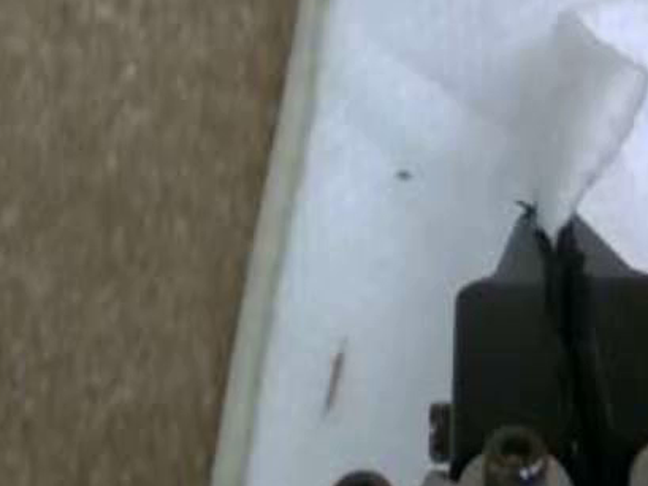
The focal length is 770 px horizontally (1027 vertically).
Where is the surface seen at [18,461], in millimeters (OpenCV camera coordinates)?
(-58, 32, 165)

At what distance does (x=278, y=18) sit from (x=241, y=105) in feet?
0.063

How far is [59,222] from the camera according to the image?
17.8cm

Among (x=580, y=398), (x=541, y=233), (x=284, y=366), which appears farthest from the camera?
(x=284, y=366)

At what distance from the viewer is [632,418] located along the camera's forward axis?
96 mm

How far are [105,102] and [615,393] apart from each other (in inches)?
5.02

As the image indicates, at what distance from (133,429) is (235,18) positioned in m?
0.075

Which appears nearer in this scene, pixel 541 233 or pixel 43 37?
pixel 541 233

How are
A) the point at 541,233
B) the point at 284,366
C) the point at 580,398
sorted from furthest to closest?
the point at 284,366 > the point at 541,233 > the point at 580,398

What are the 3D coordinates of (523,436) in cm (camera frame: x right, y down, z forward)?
(2.5, 1.8, 9.3)

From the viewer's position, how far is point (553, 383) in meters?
0.103

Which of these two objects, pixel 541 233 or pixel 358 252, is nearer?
pixel 541 233

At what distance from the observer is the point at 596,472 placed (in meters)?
0.097

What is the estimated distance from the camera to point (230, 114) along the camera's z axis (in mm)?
185

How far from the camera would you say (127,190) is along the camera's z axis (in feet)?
0.589

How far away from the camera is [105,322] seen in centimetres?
17.2

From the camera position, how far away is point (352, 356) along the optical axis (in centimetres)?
16.5

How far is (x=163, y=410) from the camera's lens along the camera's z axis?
6.58 inches

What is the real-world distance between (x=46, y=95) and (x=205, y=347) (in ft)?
0.183

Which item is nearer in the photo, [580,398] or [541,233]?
[580,398]

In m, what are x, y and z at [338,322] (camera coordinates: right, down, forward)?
(0.004, 0.013, 0.168)

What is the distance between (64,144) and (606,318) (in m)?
0.123

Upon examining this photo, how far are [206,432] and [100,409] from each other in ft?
0.069
